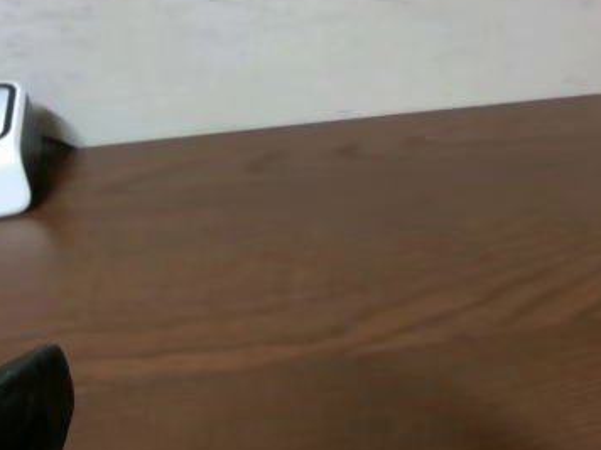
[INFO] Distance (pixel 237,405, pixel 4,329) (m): 0.177
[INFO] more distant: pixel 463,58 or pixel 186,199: pixel 463,58
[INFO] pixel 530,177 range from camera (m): 0.479
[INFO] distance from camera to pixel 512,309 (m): 0.348
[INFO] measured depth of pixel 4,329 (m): 0.378
